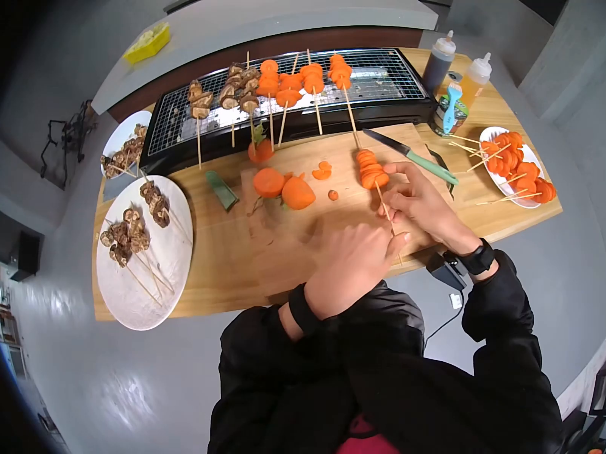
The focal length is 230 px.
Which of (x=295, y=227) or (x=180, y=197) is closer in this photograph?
(x=295, y=227)

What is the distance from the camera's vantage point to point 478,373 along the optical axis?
269 millimetres

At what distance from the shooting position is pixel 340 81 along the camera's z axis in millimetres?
353

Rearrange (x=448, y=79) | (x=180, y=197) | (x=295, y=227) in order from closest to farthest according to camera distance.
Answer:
(x=295, y=227) < (x=180, y=197) < (x=448, y=79)

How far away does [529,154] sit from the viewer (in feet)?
1.034

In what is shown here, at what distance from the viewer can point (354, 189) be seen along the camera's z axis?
0.360 m

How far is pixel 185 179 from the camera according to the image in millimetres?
437

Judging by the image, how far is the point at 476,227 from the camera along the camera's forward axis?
0.343 metres

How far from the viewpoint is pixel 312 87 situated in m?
0.358

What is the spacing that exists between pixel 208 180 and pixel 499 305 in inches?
20.80

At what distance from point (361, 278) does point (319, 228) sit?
5.18 inches

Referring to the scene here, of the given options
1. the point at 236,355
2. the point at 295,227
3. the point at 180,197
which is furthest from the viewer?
the point at 180,197

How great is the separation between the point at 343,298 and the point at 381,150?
0.270 m

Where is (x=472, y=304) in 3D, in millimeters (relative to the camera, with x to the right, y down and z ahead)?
(246, 119, 264)

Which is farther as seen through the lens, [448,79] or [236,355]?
[448,79]

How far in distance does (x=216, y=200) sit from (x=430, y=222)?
346 millimetres

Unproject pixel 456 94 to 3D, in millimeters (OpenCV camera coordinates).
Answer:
(293, -267, 331)

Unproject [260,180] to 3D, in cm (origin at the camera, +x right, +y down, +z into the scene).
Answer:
(-6.6, -7.0, 34.9)

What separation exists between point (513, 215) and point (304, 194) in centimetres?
41.2

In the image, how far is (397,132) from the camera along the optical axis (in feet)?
1.267

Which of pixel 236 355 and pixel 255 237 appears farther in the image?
pixel 255 237

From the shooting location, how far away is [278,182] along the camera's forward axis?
34.9cm

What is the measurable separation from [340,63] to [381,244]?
1.139 feet
